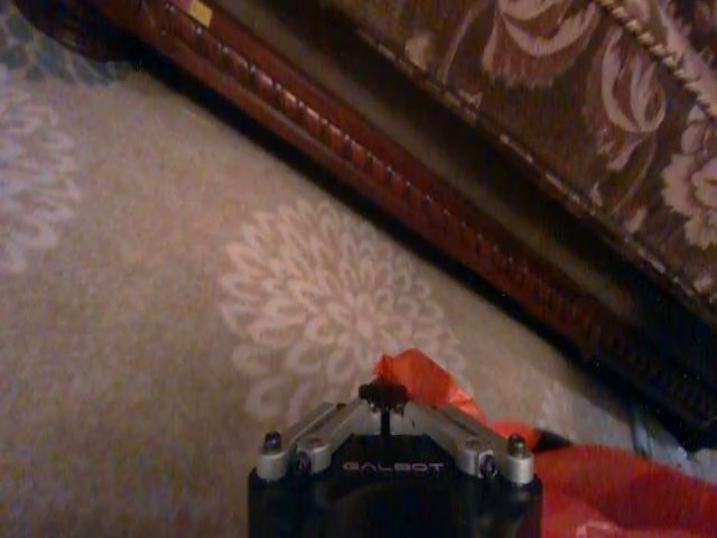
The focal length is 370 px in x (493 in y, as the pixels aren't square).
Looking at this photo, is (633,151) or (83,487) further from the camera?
(633,151)

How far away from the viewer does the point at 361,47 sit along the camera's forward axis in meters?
0.534

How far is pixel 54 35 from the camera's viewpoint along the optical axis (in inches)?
21.06

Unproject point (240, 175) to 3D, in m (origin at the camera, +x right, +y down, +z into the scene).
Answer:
(-0.205, -0.122, 0.604)

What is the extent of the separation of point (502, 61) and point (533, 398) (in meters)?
0.517

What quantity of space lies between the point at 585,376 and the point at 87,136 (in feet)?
3.572

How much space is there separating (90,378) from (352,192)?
53.9 cm

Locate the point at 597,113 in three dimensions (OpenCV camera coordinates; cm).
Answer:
(31.9, -16.3, 49.3)

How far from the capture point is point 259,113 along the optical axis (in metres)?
0.571

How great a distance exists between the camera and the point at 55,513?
0.279m

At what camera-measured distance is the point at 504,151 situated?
531mm

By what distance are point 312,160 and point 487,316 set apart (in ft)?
1.521

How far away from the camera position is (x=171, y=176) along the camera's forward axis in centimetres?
52.3

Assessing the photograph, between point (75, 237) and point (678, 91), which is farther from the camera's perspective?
point (678, 91)

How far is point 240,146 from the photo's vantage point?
643mm

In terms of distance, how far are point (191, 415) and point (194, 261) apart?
0.161 metres

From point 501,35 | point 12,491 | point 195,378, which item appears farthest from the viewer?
point 501,35

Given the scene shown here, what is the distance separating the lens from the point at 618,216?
0.556 meters

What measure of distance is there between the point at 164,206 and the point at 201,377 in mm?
200

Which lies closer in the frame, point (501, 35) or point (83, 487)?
point (83, 487)

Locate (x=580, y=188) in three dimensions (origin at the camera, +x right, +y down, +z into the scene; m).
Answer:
(0.321, -0.093, 0.536)

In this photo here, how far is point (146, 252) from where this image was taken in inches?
17.23

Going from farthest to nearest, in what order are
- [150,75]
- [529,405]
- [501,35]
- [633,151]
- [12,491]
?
[529,405] → [150,75] → [633,151] → [501,35] → [12,491]
